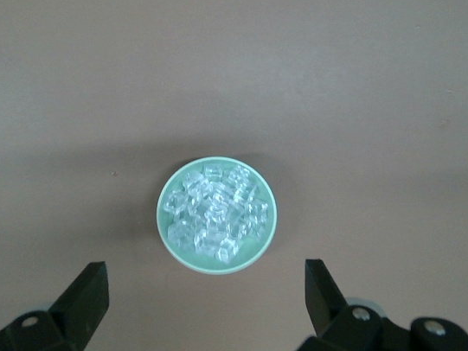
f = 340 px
lateral gap from the jaws to the small green bowl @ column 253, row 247 (millimetres; positive means right): +41
the small green bowl ahead of fingertips along the approach axis (millimetres): 214
